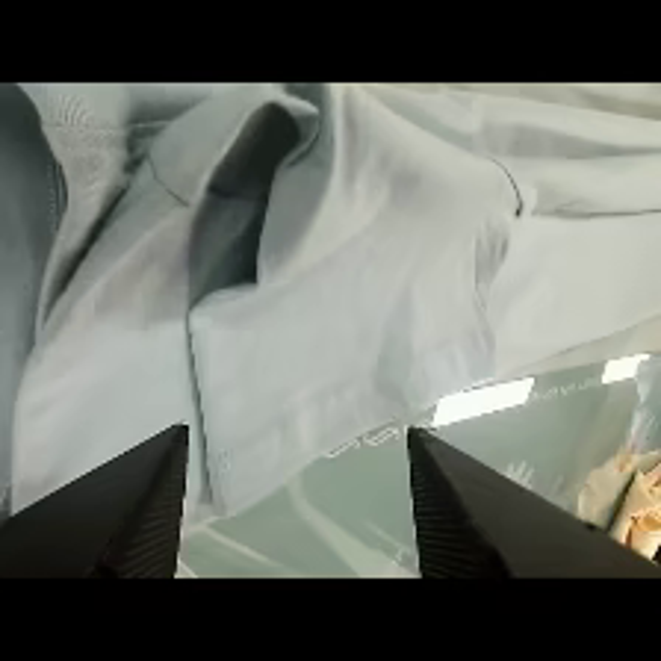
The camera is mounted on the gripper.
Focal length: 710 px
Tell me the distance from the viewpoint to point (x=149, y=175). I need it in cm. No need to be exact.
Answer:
It's roughly 21 cm from the lens.
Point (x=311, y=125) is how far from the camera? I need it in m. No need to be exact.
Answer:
0.23 m.
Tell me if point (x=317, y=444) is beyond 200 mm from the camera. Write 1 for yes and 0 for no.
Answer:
1
